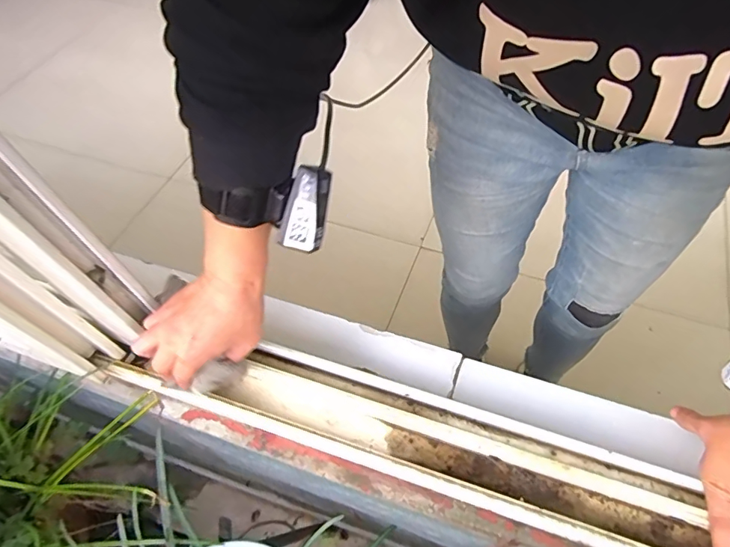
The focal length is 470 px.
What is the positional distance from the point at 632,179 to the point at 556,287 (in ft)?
0.77

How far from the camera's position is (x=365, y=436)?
0.48 metres

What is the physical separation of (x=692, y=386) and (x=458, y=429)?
2.754 feet

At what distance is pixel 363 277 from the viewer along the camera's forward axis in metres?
1.21

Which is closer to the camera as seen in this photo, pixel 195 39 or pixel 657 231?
pixel 195 39

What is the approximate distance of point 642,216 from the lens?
456 mm

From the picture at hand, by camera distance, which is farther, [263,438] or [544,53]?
[263,438]

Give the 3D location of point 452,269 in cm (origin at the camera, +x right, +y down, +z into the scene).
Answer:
(12.4, -0.7, 64.3)

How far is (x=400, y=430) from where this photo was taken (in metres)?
0.48

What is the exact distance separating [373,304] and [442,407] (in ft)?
2.30

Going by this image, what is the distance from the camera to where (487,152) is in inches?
18.07

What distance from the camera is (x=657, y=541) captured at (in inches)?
15.80

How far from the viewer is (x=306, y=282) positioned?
1.18 meters

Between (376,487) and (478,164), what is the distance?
1.115 feet

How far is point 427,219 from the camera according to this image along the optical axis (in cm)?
129.5

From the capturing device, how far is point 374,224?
4.120ft

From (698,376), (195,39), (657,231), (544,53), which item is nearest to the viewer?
(544,53)

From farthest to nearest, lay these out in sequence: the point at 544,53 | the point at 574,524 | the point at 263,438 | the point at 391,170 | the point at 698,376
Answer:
the point at 391,170 → the point at 698,376 → the point at 263,438 → the point at 574,524 → the point at 544,53

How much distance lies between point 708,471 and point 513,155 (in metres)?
0.34

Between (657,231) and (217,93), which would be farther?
(657,231)

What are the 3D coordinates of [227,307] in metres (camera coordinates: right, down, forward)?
(-0.116, 0.029, 0.428)

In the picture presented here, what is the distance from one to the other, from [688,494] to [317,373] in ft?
1.24

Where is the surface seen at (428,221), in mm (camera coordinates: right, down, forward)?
(181, -146, 1290)
